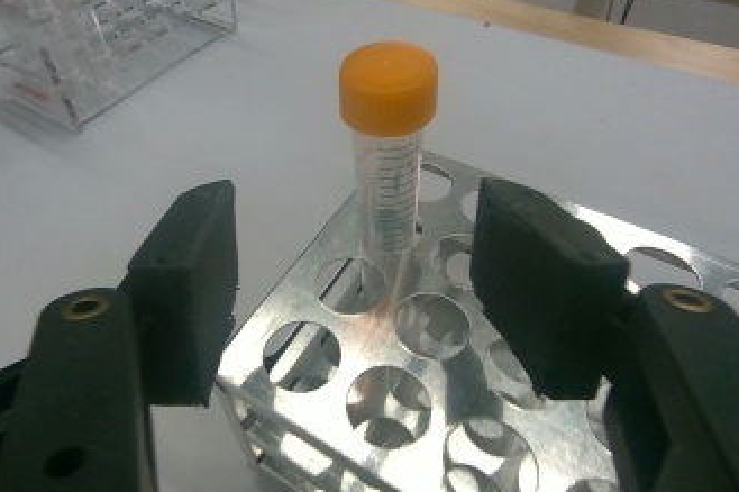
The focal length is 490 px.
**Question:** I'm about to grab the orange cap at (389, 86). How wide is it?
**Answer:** 2.0 cm

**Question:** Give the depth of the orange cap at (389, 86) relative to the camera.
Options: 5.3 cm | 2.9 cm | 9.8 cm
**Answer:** 9.8 cm

